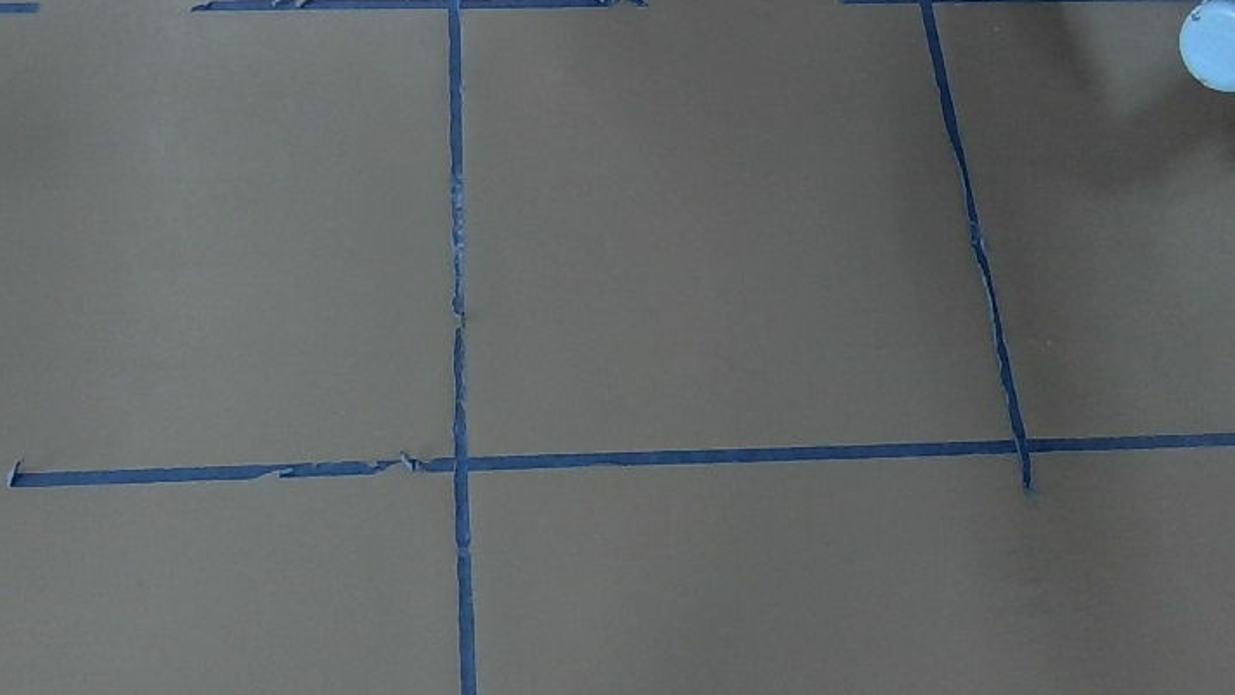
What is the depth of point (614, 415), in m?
0.852
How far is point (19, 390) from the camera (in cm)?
84.3
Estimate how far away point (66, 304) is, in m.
0.875
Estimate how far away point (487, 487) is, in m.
0.828
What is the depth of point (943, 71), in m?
0.993
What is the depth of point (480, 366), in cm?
86.5
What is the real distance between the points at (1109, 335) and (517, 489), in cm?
45.9
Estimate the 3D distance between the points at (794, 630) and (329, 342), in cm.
38.2
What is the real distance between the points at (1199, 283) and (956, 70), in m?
0.252
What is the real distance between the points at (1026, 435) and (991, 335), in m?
0.079
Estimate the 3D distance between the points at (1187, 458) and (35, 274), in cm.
84.5
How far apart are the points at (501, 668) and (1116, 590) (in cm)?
42.2
